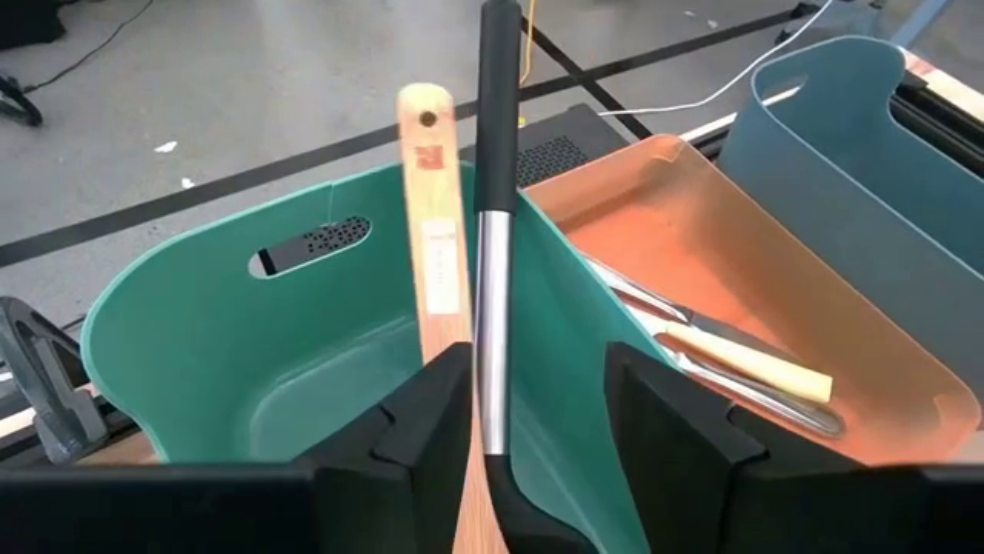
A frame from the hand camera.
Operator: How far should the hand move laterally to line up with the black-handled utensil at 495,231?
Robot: 0.011 meters left
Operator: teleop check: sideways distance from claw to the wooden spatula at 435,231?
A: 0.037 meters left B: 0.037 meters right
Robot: A: 0.037 meters left
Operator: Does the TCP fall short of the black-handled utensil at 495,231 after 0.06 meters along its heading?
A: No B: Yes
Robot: B: Yes
